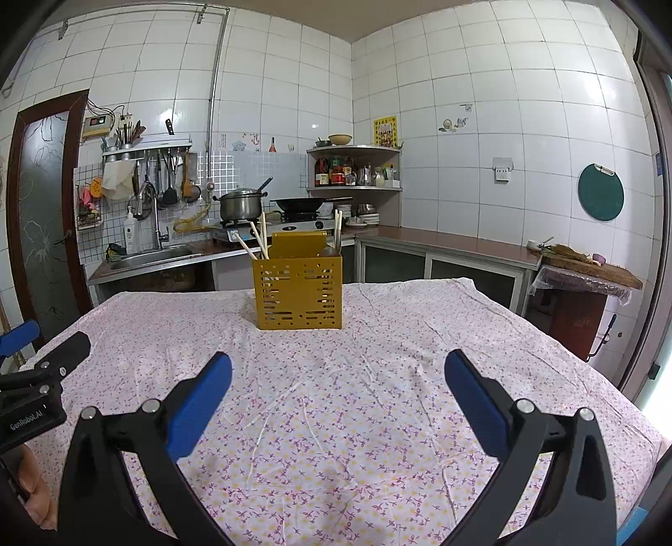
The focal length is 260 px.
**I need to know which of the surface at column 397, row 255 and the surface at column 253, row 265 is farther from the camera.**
surface at column 397, row 255

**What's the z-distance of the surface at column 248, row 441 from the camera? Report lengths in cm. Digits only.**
21.4

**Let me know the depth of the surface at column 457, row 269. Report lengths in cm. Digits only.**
118.5

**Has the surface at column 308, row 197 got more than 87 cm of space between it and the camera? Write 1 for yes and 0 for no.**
1

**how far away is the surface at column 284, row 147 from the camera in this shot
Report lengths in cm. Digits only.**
178.9

